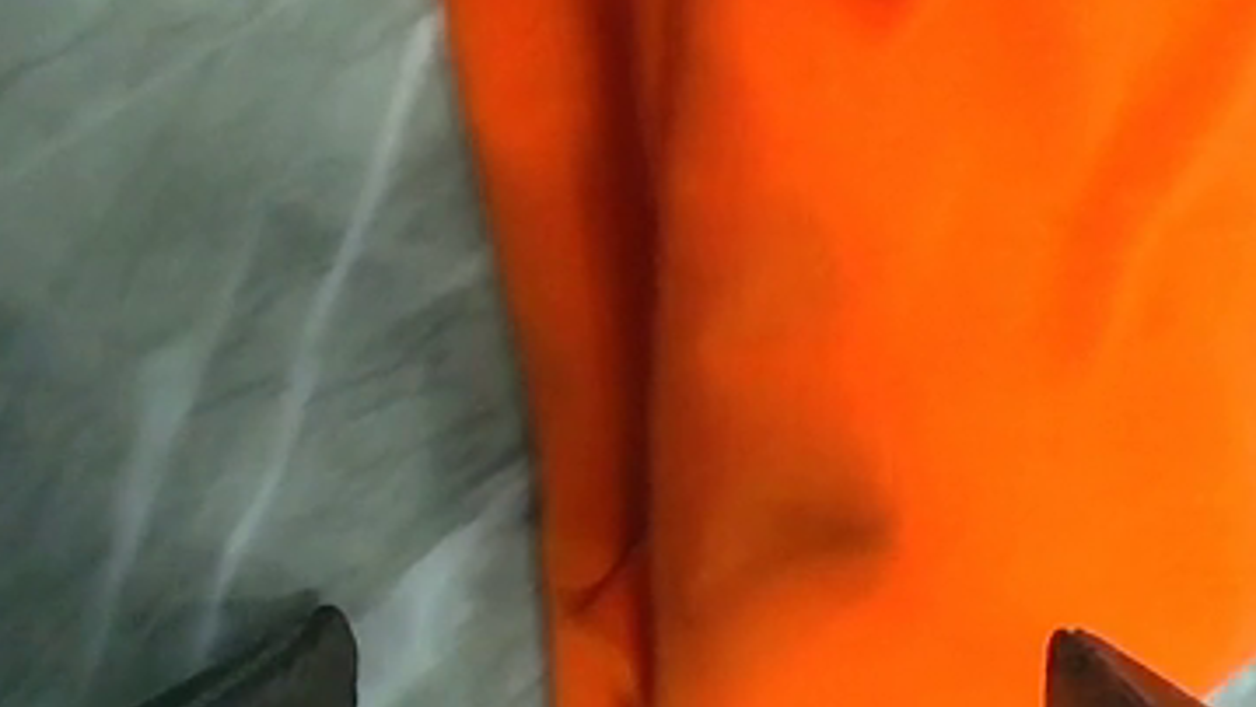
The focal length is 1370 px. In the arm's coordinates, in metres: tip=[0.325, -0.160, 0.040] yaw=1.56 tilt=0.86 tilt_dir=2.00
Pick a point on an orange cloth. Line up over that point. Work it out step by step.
Orange cloth: at (998, 47)
Spot straight below the gripper: (551, 564)
Offset right in the picture ≈ 0.044 m
Offset up in the picture ≈ 0.057 m
Picture right, in the arm's axes = (cos(yaw), sin(yaw)) = (cos(1.56), sin(1.56)) = (0.011, 1.000)
Picture up, in the arm's axes = (-sin(yaw), cos(yaw)) = (-1.000, 0.011)
Move = offset right × picture right + offset up × picture up = 0.044 × (0.011, 1.000) + 0.057 × (-1.000, 0.011) = (-0.057, 0.045) m
New position = tip + move = (0.325, -0.160) + (-0.057, 0.045) = (0.268, -0.115) m
Distance to move = √((-0.057)² + 0.045²) = 0.073 m
Lined up to begin with (within 0.02 m)? 0.073 ≥ 0.02, so no
